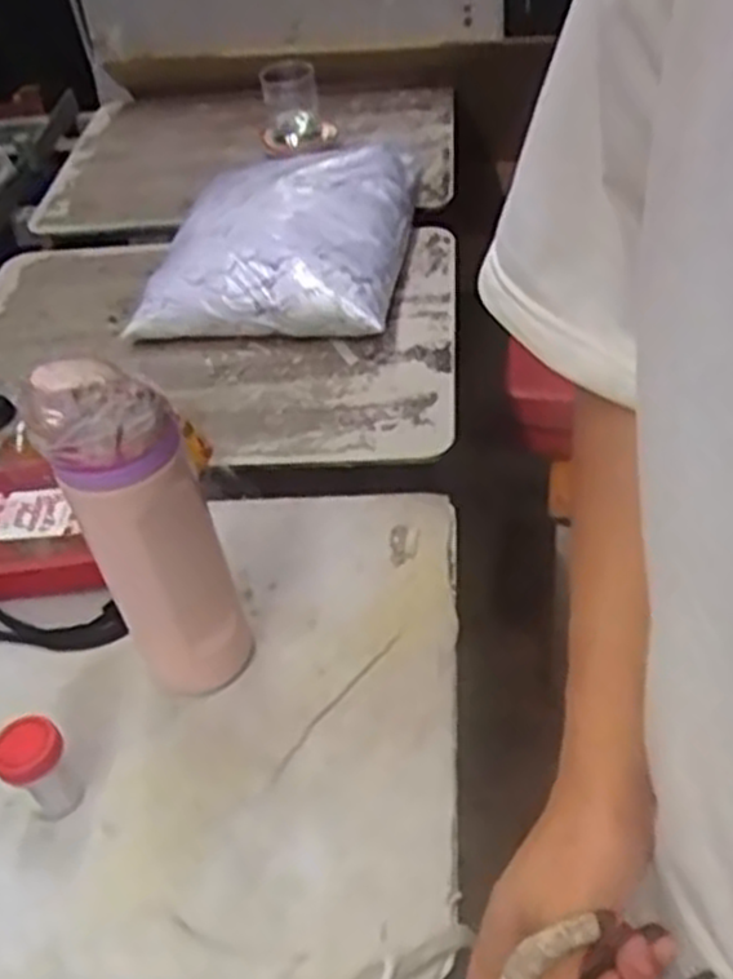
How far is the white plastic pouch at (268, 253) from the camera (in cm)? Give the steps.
Edge pixels: (123, 338), (410, 158)
True size: about 38.3 cm
Apparent size = sqrt((410 - 123)^2 + (338 - 158)^2) = 339 px
Focal length: about 970 px
Depth = focal length * true size / apparent size = 970 * 38.3 / 339 = 109.6 cm
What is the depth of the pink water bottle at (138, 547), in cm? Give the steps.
Edge pixels: (67, 358), (228, 685)
True size: about 23.8 cm
Apparent size = sqrt((228 - 67)^2 + (685 - 358)^2) = 364 px
Depth = focal length * true size / apparent size = 970 * 23.8 / 364 = 63.4 cm
